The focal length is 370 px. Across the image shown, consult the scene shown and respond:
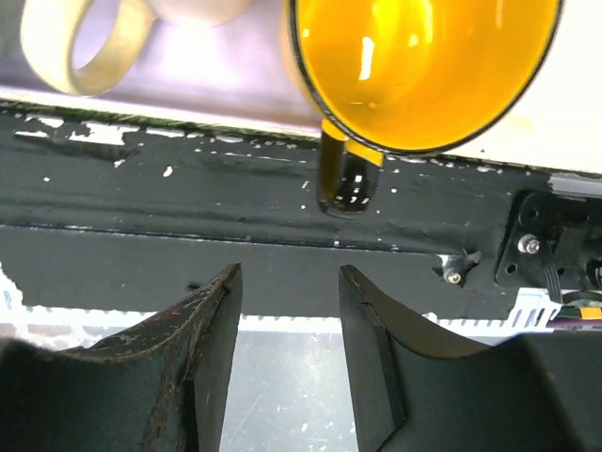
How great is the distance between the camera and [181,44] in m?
0.181

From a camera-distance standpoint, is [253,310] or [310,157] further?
[253,310]

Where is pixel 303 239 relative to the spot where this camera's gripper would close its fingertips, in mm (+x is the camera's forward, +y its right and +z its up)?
(81, 5, 14)

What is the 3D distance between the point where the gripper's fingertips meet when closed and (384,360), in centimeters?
7.1

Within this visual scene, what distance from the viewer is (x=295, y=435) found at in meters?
0.294

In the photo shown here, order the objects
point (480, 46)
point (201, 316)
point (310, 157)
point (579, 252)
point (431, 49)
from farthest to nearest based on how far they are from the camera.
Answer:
point (579, 252) → point (310, 157) → point (431, 49) → point (480, 46) → point (201, 316)

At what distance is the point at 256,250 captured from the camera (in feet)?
0.743

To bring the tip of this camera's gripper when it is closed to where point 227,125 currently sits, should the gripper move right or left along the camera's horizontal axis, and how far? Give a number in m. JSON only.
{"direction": "left", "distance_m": 0.036}

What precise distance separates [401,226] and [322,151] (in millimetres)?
109

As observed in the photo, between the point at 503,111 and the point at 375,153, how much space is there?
4.5cm

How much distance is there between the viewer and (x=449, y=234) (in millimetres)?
243

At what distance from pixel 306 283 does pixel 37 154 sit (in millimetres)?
168

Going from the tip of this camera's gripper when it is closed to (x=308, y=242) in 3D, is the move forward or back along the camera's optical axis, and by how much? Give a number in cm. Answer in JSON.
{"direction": "forward", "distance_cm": 8.3}

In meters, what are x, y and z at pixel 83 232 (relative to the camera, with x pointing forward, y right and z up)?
(0.208, -0.124, -0.002)

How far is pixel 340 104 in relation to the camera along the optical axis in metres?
0.190

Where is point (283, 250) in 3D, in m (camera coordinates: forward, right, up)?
(0.229, -0.011, -0.014)

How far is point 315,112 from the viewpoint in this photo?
0.661 feet

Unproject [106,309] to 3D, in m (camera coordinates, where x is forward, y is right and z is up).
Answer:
(0.228, -0.121, -0.050)

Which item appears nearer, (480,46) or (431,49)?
(480,46)

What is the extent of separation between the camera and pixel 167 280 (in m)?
0.226

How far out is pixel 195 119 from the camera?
0.642 ft

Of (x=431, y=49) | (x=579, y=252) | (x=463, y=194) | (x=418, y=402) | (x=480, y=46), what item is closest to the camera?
(x=418, y=402)

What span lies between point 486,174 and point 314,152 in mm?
112

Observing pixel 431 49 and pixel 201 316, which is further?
pixel 431 49

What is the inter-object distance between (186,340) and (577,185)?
0.887ft

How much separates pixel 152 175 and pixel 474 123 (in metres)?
0.162

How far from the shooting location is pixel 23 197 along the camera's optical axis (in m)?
0.199
